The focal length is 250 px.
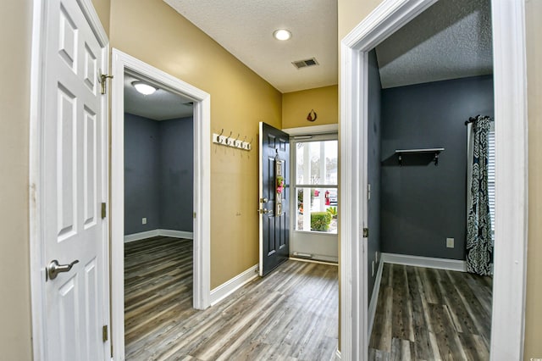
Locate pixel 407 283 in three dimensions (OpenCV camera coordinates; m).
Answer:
(1.79, 1.34, 3.26)

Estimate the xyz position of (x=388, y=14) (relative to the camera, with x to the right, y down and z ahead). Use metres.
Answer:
(0.55, -0.78, 1.17)

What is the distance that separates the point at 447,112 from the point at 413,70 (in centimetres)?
90

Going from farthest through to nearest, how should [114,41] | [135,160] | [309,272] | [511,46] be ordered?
[135,160], [309,272], [114,41], [511,46]

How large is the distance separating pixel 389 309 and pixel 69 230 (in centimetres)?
284

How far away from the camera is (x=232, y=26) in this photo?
2467 mm

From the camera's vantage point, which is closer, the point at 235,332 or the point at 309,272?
the point at 235,332

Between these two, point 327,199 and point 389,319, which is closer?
point 389,319

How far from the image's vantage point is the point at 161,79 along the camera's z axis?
2055 millimetres

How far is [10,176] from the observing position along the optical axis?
2.56 ft

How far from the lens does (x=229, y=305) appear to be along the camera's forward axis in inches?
104

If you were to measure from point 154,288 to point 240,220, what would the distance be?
4.34 ft

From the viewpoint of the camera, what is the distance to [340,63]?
1.59 m

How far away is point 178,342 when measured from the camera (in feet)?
6.61

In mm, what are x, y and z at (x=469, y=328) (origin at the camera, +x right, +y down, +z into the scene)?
(1790, 1332, 2246)

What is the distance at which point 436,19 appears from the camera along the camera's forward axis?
7.49ft

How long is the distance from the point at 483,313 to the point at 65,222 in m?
3.52

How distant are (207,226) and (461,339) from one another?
245 centimetres

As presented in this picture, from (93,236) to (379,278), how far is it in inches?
128

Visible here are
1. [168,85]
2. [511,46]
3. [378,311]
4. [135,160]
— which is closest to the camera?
[511,46]

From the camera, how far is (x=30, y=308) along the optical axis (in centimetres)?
85

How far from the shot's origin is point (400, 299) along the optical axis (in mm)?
2824

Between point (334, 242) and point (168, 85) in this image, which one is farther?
point (334, 242)
